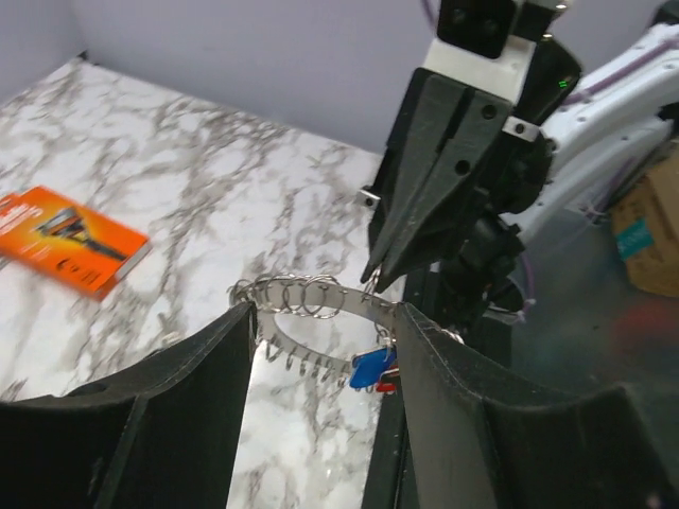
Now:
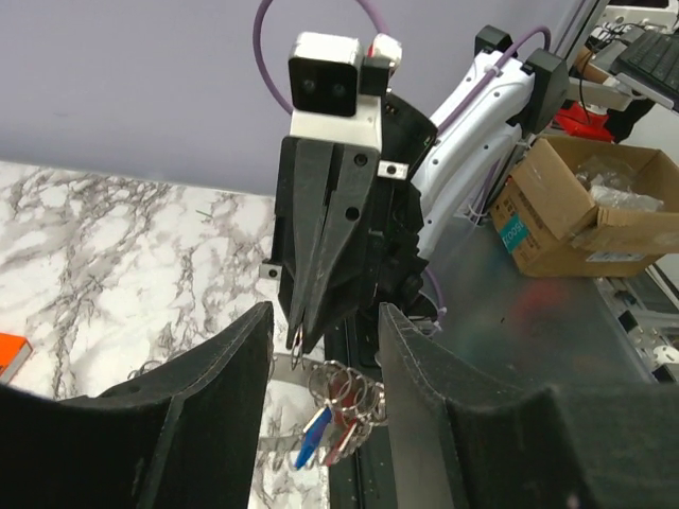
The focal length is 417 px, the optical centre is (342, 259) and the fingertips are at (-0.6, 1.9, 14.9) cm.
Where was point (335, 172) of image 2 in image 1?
[458, 119]
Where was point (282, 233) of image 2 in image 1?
[388, 167]
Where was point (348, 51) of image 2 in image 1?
out of view
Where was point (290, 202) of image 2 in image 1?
[404, 138]
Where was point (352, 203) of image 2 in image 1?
[466, 156]
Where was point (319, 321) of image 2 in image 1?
[398, 266]
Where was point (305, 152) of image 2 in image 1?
[433, 89]
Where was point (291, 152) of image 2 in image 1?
[419, 85]
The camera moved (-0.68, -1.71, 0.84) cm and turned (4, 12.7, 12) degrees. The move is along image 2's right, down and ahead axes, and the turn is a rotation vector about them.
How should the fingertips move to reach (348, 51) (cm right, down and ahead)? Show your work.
In image 1: out of view, so can't triangulate
Depth ≈ 23.4 cm
Right of the camera = (x - centre x) * depth / focal length = (348 - 342) * 23.4 / 417 = 0.3 cm
Down from the camera = (y - centre y) * depth / focal length = (51 - 259) * 23.4 / 417 = -11.7 cm
Offset = (right, down, depth) - fingertips = (0.3, -11.7, 23.4) - (-0.6, 1.9, 14.9) = (0.9, -13.6, 8.5) cm
Is that point where the fingertips would close? no
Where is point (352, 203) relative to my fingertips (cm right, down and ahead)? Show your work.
In image 1: (466, 156)
Lens distortion: small
Corrected for the turn = (466, 156) rotated by (-4, -12.7, -12) degrees = (350, 176)
Disparity in y = 176 - 203 = -27 px
Pixels from centre = 176 - 259 = -83 px
Depth = (focal length * move down - pixels from centre * move ahead) / disparity = (417 * (-1.71) - (-83) * 0.84) / (-27) = (-713.07 - (-69.72)) / (-27) = -643.35 / (-27) = 23.8 cm
Right of the camera = (x - centre x) * depth / focal length = (352 - 342) * 23.8 / 417 = 0.6 cm
Down from the camera = (y - centre y) * depth / focal length = (203 - 259) * 23.8 / 417 = -3.2 cm
Offset = (right, down, depth) - fingertips = (0.6, -3.2, 23.8) - (-0.6, 1.9, 14.9) = (1.2, -5.1, 8.9) cm
Is that point where the fingertips would close? no
